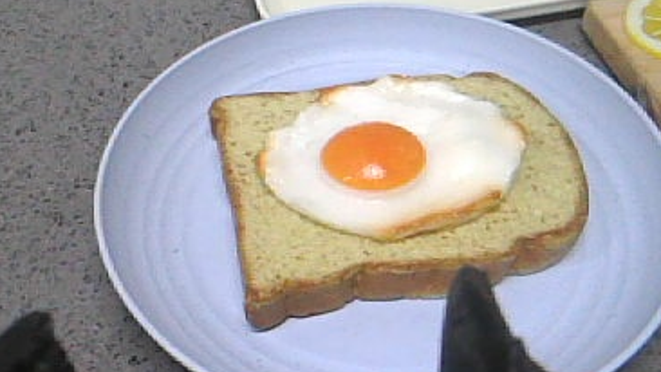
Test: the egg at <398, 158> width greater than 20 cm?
no
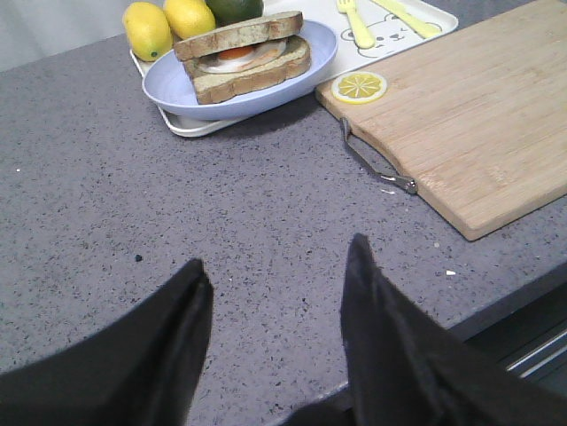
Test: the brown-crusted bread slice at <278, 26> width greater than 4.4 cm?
no
